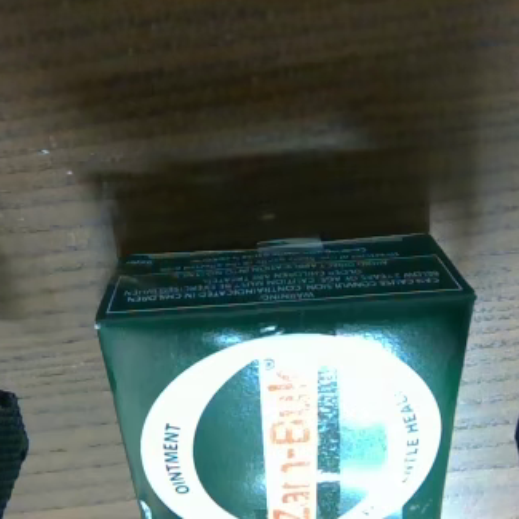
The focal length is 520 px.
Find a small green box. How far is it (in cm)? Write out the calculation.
Pixel: (283, 345)
Endpoints: (109, 376), (459, 376)
Size in the image = 459 - 109 = 350 px
Physical size ~ 5.9 cm
Depth = focal length * physical size / size in the image = 520 * 5.9 / 350 = 8.8 cm
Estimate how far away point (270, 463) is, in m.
0.10
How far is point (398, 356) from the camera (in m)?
0.09
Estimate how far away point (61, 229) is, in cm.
9.9
